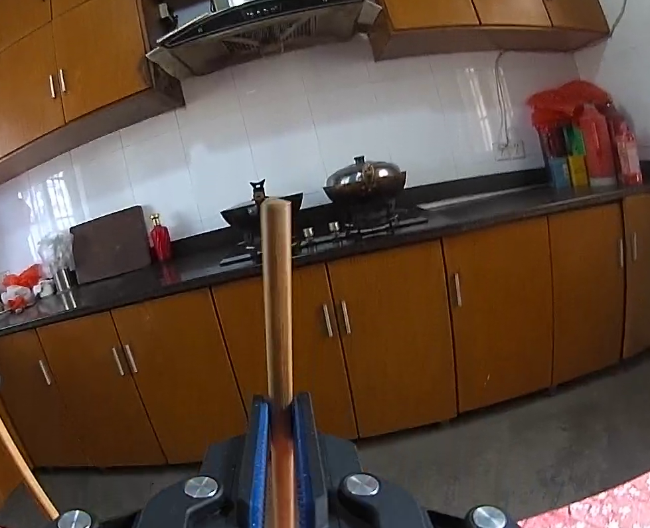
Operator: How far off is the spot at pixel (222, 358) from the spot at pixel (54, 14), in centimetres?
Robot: 166.5 cm.
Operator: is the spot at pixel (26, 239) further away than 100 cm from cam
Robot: Yes.
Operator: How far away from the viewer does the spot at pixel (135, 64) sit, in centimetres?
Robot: 133.7 cm.
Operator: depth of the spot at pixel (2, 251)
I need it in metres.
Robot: 1.816 m.
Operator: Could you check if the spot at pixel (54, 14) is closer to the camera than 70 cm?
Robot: No.
